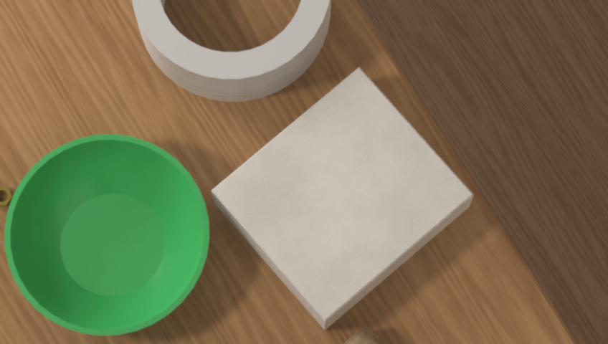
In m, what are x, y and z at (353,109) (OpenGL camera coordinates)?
(0.026, 0.033, -1.123)

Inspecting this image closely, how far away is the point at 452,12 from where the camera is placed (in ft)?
6.642

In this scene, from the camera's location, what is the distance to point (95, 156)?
3.709ft

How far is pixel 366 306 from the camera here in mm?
1135

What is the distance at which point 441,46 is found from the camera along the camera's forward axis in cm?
201.8

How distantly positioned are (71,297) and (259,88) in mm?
148

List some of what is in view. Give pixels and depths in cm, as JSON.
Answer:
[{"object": "bowl", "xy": [107, 234], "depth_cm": 114.0}]

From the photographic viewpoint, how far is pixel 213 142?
1.154m

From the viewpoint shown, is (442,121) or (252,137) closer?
(252,137)

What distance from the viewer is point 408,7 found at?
79.76 inches

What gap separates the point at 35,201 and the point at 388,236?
0.608ft

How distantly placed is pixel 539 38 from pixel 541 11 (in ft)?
0.085

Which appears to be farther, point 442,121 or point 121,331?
point 442,121

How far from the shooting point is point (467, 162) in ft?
6.541

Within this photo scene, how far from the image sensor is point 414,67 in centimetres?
201.3

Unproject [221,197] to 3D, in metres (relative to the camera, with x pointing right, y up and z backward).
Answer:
(-0.042, -0.013, -1.114)

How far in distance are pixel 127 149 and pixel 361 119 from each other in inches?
4.85
